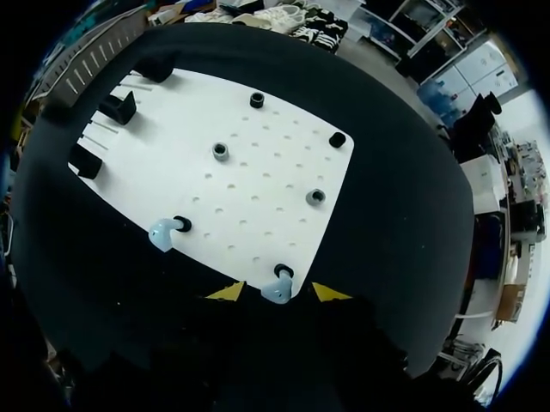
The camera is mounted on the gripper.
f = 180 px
**Question:** The light blue earbud at [277, 291] from the point at [318, 235], distance? Use a full sentence.
**Answer:** In the real scene, the light blue earbud at [277, 291] and the point at [318, 235] are separated by 6.0 centimetres, point to point.

**Question:** Range to the point at [194, 111]? Use a full sentence.
**Answer:** Seen from the camera, the point at [194, 111] lies at a depth of 13.1 centimetres.

**Question:** From where the camera is, is the light blue earbud at [277, 291] the more distant one compared to the point at [345, 174]?
**Answer:** no

**Question:** distance from camera to the point at [293, 87]? Use a full sentence.
**Answer:** From the viewpoint of this photo, the point at [293, 87] is 16.3 centimetres away.

**Question:** What's the spatial distance between the point at [293, 87] and the point at [125, 175]? Reply in plain English.
**Answer:** Straight-line distance, the point at [293, 87] to the point at [125, 175]: 19.0 centimetres.

**Question:** farther from camera: the point at [125, 175] than the point at [261, 74]?
**Answer:** no

**Question:** Which is farther out, the point at [375, 106] or the point at [318, 235]? Use a full sentence.
**Answer:** When the point at [375, 106] and the point at [318, 235] are compared by camera distance, the farther is the point at [375, 106].

**Question:** Estimate how far the point at [194, 111] lies from the point at [375, 106] in the physical scene. Use a full sentence.
**Answer:** The vector from the point at [375, 106] to the point at [194, 111] has a length of 21.8 centimetres.

